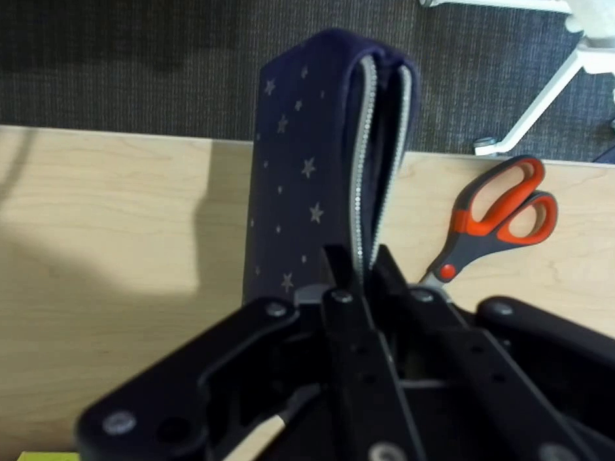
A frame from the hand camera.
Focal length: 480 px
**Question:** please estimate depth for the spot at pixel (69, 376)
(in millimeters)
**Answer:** 354 millimeters

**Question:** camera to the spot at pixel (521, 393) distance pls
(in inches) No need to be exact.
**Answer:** 3 inches

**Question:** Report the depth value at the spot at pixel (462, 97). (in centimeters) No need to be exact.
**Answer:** 118 centimeters

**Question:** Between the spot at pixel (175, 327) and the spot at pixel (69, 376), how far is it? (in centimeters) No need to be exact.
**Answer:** 9 centimeters

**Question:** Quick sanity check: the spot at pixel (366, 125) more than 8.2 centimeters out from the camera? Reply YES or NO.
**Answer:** YES

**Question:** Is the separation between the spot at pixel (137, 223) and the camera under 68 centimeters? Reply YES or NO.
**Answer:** YES

